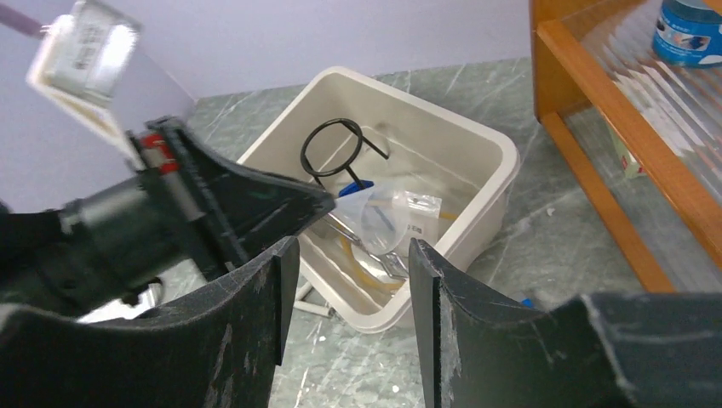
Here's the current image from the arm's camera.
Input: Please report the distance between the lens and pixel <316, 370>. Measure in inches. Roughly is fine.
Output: About 18 inches
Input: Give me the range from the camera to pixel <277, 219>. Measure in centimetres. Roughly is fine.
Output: About 25 centimetres
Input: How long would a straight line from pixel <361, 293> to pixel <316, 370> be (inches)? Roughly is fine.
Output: About 4 inches
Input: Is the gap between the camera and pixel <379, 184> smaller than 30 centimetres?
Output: No
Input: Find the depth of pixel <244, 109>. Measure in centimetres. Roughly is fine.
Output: About 78 centimetres
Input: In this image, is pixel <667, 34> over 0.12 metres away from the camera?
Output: Yes
